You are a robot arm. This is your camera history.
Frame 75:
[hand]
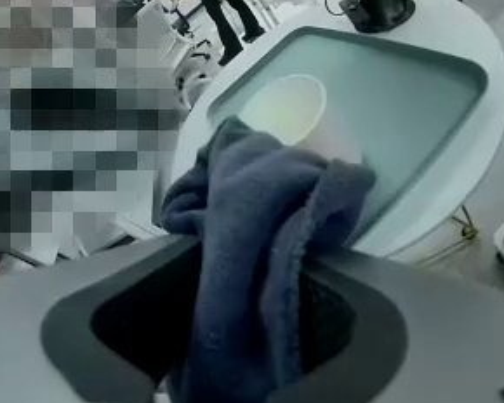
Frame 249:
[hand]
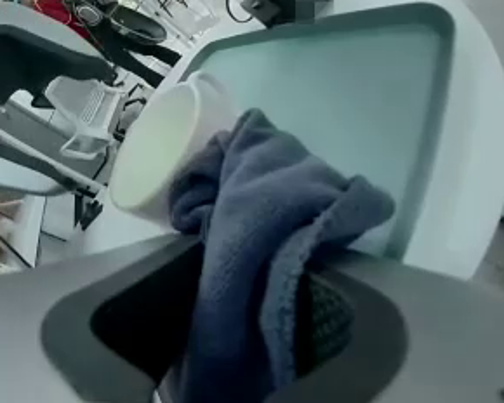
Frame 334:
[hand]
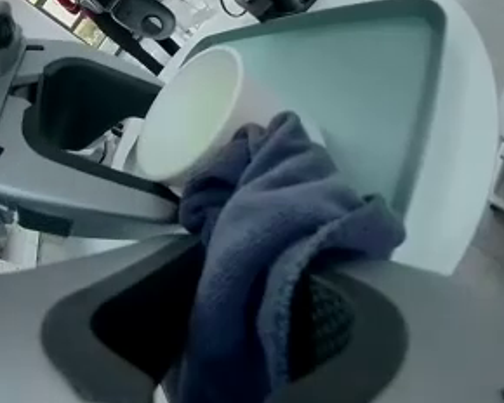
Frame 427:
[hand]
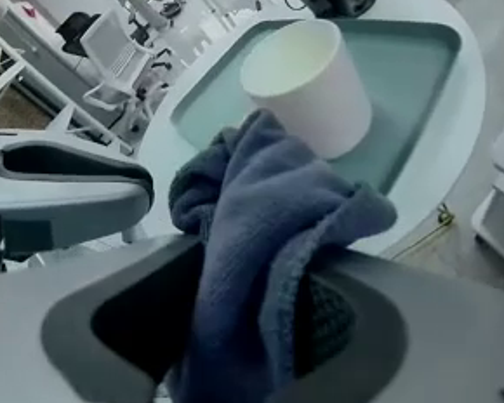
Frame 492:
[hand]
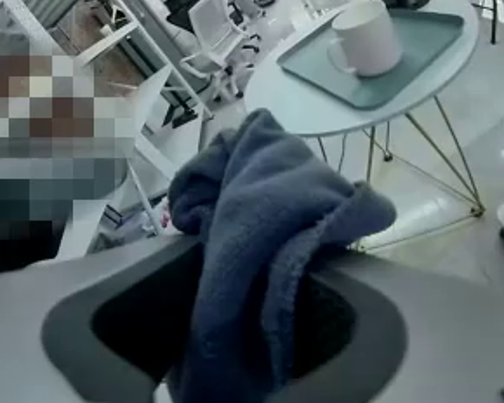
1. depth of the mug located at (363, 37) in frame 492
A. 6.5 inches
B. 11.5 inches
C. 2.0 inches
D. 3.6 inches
B
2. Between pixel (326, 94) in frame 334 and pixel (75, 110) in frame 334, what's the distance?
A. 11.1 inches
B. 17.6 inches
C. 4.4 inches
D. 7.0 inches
D
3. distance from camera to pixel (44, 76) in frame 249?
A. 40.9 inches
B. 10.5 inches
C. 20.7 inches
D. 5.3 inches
D
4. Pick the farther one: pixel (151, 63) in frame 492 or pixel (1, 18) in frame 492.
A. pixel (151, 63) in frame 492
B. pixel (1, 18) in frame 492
A
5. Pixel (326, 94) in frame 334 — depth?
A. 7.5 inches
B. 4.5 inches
A
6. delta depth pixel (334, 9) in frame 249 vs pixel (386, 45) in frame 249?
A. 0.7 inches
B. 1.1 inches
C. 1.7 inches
C
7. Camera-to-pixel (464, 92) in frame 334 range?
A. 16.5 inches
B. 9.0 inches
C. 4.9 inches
C
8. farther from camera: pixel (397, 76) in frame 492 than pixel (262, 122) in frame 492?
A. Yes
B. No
A
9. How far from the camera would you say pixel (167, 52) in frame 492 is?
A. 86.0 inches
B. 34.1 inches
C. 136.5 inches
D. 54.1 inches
A
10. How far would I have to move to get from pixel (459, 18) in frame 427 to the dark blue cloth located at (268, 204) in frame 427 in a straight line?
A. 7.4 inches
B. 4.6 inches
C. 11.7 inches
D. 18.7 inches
C
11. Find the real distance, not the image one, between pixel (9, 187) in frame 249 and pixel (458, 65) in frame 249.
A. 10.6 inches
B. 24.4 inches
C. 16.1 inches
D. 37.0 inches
A
